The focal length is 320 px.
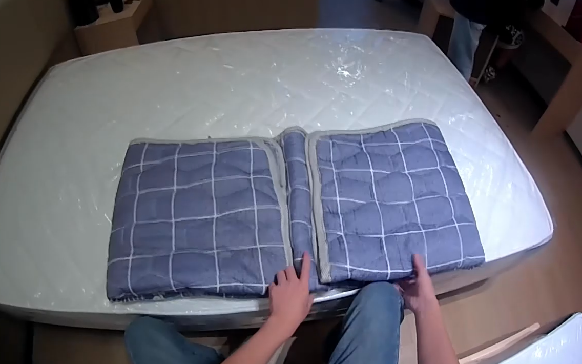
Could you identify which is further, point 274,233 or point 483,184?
point 483,184

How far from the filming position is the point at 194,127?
87.3cm

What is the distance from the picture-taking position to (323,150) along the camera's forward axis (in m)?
0.78

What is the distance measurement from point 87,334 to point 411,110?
1.29 meters

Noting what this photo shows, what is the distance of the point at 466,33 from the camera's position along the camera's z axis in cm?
115.6

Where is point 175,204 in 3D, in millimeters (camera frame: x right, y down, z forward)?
(-256, 52, 668)

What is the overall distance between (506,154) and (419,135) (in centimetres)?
41.3

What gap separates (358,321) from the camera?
1.799 feet

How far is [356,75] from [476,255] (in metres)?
0.73

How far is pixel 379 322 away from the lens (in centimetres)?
54.0

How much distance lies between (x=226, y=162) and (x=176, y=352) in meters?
0.44

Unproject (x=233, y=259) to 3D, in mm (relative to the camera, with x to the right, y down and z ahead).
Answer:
(-117, 159, 628)

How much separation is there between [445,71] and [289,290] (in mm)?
1101

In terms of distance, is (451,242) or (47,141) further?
(47,141)

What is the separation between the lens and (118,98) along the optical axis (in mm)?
954

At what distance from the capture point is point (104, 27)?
1.38 m

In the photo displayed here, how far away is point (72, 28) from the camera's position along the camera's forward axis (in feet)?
4.25

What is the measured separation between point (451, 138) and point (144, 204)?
906 mm

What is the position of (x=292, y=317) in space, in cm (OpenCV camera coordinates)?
(0.4, 23.8, 52.1)

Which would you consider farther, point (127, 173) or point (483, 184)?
point (483, 184)

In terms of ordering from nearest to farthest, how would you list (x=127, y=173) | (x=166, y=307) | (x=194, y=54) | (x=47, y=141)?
(x=166, y=307) < (x=127, y=173) < (x=47, y=141) < (x=194, y=54)

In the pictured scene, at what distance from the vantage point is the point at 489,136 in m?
0.95

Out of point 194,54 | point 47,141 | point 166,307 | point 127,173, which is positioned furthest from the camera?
point 194,54
